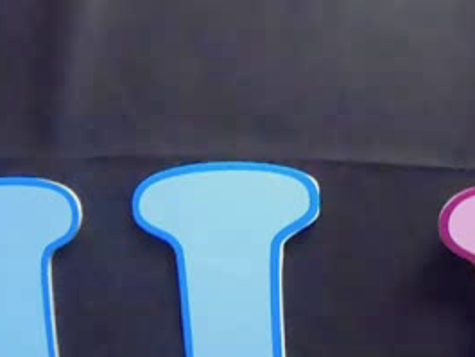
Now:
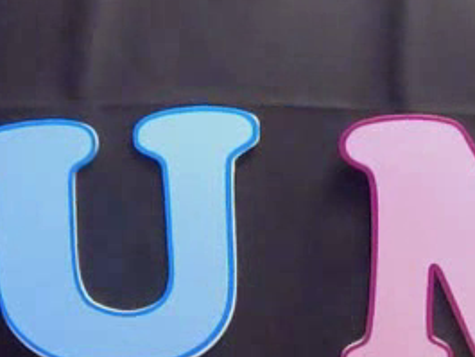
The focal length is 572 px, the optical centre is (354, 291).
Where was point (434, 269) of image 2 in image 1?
out of view
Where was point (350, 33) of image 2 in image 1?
[447, 56]
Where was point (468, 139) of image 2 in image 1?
out of view
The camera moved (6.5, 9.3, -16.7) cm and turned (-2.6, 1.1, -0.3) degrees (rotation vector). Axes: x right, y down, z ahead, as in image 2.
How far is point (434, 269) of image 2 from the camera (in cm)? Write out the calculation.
In image 1: out of view, so can't triangulate
Estimated depth: about 58.1 cm
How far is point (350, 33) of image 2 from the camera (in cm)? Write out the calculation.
In image 1: (447, 56)
Lens distortion: too large to triangulate
Estimated depth: about 53.7 cm
